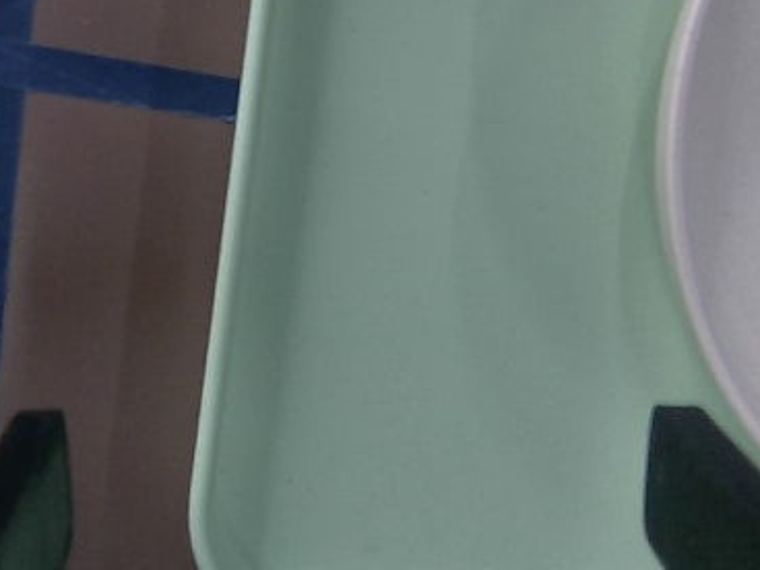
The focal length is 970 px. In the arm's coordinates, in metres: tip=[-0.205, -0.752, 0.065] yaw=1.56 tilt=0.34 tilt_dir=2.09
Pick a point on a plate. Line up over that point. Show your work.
Plate: at (742, 230)
Where the gripper would land: (260, 362)
Gap right in the picture ≈ 0.123 m
Gap up in the picture ≈ 0.028 m
Picture right, in the arm's axes = (cos(yaw), sin(yaw)) = (cos(1.56), sin(1.56)) = (0.011, 1.000)
Picture up, in the arm's axes = (-sin(yaw), cos(yaw)) = (-1.000, 0.011)
Move = gap right * picture right + gap up * picture up = 0.123 * (0.011, 1.000) + 0.028 * (-1.000, 0.011) = (-0.027, 0.123) m
Goal = tip + move = (-0.205, -0.752) + (-0.027, 0.123) = (-0.232, -0.629) m
Length of the move = sqrt((-0.027)^2 + 0.123^2) = 0.126 m
Lined up before the move (within 0.02 m)? 0.126 >= 0.02, so no
